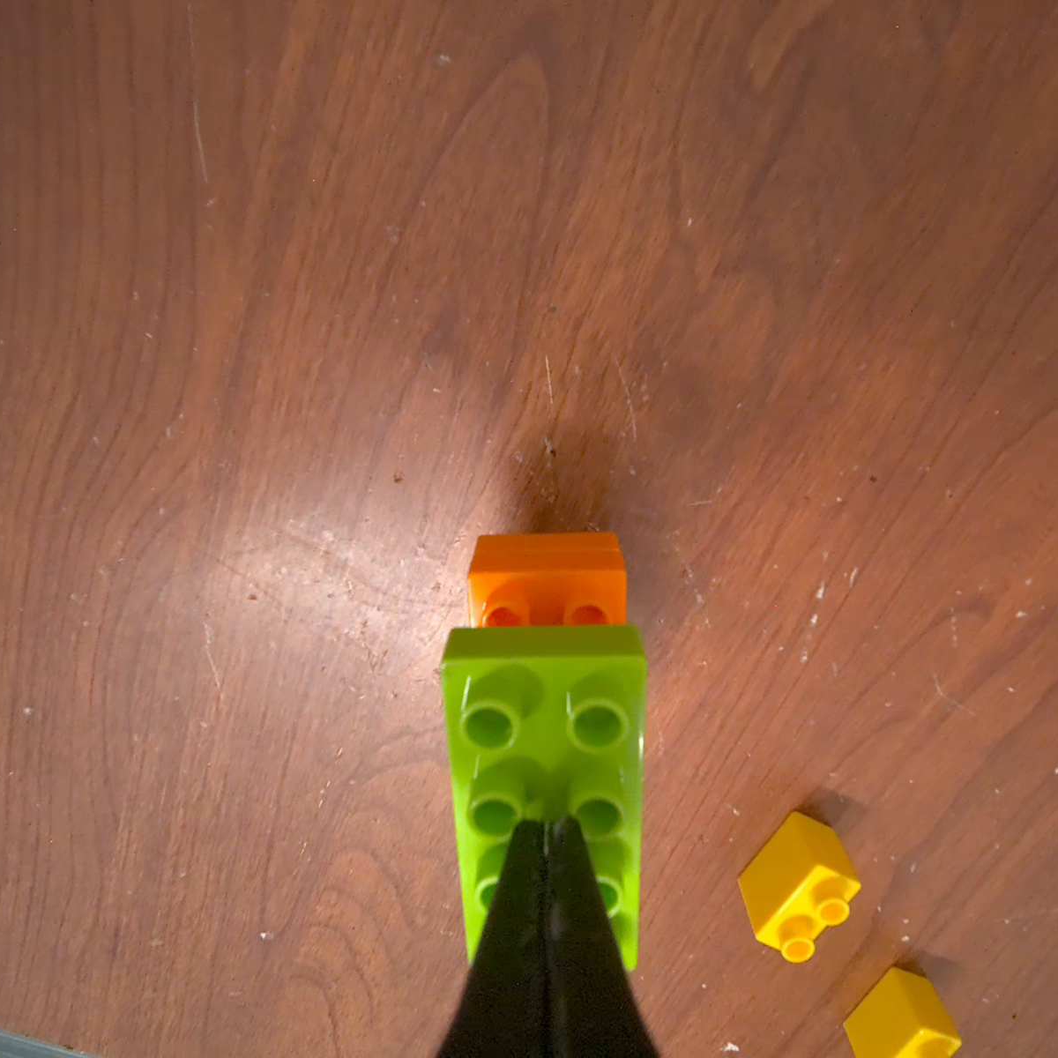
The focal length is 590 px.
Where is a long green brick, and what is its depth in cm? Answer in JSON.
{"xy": [542, 689], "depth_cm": 9.2}
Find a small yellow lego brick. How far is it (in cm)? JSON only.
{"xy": [801, 883], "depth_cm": 17.1}
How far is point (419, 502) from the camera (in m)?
0.154
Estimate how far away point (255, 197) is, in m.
0.132
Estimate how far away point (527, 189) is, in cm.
13.0
